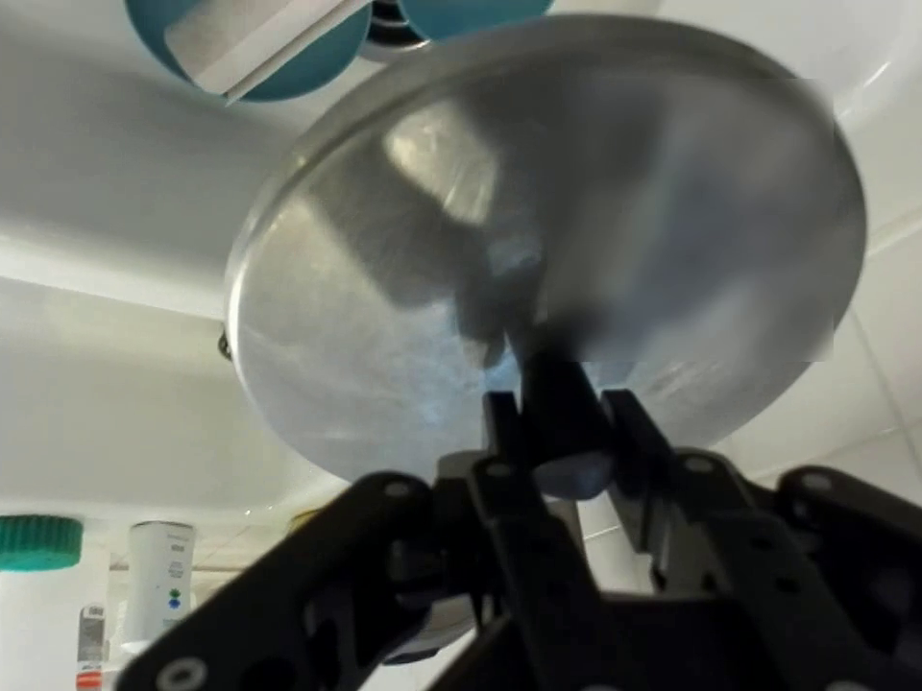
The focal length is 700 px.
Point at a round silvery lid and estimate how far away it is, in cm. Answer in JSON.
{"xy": [385, 385], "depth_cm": 18.2}
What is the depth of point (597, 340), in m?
0.17
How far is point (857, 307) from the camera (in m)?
0.46
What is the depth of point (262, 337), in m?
0.17
